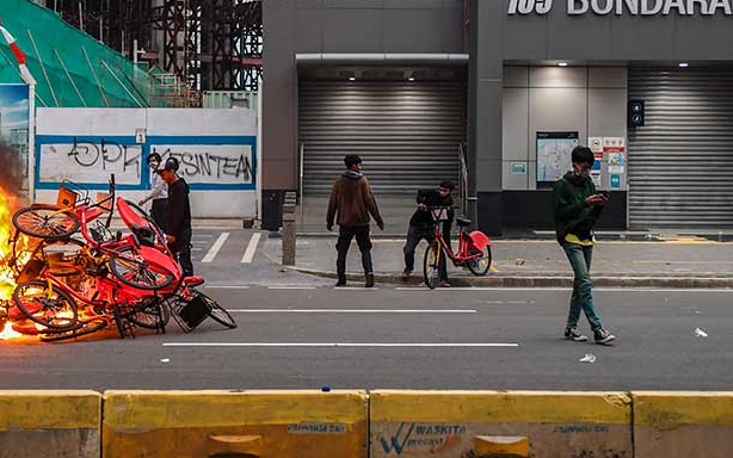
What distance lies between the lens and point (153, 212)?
1671 cm

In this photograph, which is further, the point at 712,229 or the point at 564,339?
the point at 712,229

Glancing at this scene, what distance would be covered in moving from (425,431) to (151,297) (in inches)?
245

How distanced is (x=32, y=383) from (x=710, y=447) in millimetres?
5387

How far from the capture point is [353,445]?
17.2ft

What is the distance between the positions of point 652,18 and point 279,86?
26.4ft

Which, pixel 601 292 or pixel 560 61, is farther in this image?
pixel 560 61

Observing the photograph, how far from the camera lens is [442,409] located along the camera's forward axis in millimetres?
5248

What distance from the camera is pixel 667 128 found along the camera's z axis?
84.6 feet

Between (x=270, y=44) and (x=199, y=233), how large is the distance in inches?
174

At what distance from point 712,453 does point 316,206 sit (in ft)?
66.9

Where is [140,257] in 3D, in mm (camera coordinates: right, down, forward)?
(-2145, 266, 10622)

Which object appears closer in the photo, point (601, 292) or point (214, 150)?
point (601, 292)

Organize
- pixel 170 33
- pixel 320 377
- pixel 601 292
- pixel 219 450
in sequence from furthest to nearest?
pixel 170 33, pixel 601 292, pixel 320 377, pixel 219 450

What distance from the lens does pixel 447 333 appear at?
11.8 m

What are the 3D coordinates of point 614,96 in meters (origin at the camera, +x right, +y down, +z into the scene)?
(5.49, -2.95, 25.29)

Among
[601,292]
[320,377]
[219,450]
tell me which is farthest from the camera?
[601,292]

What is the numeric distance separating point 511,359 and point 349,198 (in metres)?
6.08

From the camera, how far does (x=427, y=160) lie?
26.3m

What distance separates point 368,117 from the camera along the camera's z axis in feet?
86.1

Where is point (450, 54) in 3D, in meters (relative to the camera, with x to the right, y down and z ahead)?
(1.82, -3.79, 24.58)

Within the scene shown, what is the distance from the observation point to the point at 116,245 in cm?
1058

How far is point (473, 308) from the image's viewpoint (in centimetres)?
1396
